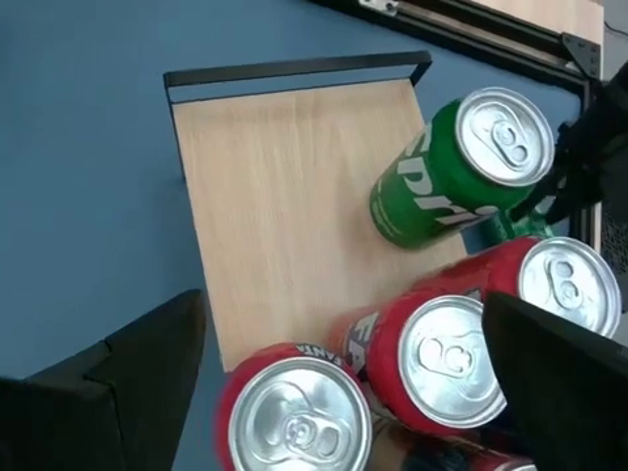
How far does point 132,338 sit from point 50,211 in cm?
40.8

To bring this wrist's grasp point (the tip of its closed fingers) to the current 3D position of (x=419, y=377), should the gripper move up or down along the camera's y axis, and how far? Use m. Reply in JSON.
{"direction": "down", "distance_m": 0.037}

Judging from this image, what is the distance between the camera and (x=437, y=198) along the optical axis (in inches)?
9.09

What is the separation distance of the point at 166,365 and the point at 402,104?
1.046 feet

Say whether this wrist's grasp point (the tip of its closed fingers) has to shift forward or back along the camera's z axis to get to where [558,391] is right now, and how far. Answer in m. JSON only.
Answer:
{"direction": "back", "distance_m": 0.031}

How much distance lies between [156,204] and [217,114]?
0.165m

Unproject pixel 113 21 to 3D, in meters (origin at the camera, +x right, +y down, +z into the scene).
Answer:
(-0.230, -0.245, 0.479)

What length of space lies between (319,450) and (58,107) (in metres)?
0.447

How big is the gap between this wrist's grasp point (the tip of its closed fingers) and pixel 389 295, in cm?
20.1

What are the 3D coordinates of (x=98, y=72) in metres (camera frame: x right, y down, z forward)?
(-0.237, -0.179, 0.459)

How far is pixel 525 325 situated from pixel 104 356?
8.1 centimetres

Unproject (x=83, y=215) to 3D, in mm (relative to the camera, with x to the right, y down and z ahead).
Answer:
(-230, -20, 416)

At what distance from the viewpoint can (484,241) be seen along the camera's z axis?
0.472 m

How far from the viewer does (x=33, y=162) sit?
41.9 centimetres

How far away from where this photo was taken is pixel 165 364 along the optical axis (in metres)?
0.079

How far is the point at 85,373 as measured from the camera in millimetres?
63

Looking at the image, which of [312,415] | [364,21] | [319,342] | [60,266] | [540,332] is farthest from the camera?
[364,21]

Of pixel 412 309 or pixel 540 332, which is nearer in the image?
pixel 540 332

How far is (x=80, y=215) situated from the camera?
1.364 ft

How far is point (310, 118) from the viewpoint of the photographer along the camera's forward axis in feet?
1.074

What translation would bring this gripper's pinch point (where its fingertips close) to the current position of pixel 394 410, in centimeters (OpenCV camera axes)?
(2.3, 5.2, 6.2)

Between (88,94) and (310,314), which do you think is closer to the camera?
(310,314)

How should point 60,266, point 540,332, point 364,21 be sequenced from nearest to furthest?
point 540,332
point 60,266
point 364,21

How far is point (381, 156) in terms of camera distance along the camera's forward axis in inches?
13.12

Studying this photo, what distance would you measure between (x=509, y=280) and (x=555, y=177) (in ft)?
0.783

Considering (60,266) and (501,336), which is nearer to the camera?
(501,336)

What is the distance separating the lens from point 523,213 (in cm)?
42.2
